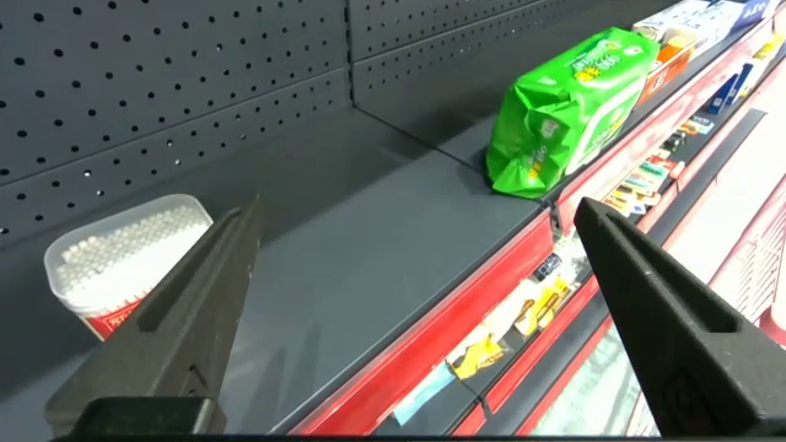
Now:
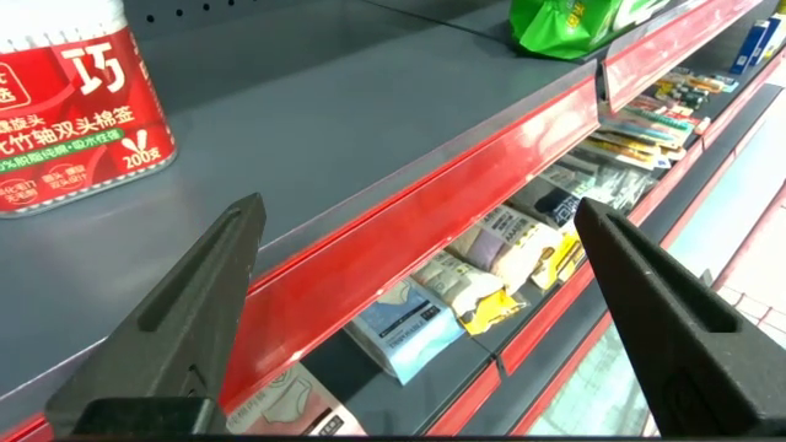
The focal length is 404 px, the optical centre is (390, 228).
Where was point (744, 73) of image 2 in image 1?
[720, 112]
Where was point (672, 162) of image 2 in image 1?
[647, 208]
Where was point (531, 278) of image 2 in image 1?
[514, 325]
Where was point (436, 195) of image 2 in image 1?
[424, 339]
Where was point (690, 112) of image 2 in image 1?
[668, 154]
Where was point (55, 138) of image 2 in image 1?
hidden
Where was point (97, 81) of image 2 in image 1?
hidden
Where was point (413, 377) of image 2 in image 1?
[410, 417]
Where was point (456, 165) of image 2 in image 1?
[439, 314]
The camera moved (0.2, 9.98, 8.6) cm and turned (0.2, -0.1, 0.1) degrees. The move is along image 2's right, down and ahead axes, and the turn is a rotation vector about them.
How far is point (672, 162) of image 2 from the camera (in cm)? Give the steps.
In image 1: (647, 208)
Lens distortion: small
With the camera's turn undone = (647, 208) rotated by (-0.2, 0.1, -0.1) degrees = (648, 209)
Parallax in y = 209 - 162 = 47 px
Pixels from centre = 209 - 228 = -19 px
Depth = (focal length * move down - pixels from centre * move ahead) / parallax = (404 * 9.98 - (-19) * 8.6) / 47 = (4031.92 - (-163.4)) / 47 = 4195.32 / 47 = 89.3 cm
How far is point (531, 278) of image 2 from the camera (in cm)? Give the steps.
In image 1: (514, 325)
Lens distortion: small
With the camera's turn undone = (514, 325) rotated by (-0.2, 0.1, -0.1) degrees = (515, 326)
Parallax in y = 326 - 278 = 48 px
Pixels from centre = 326 - 228 = 98 px
Depth = (focal length * move down - pixels from centre * move ahead) / parallax = (404 * 9.98 - 98 * 8.6) / 48 = (4031.92 - 842.8) / 48 = 3189.12 / 48 = 66.4 cm
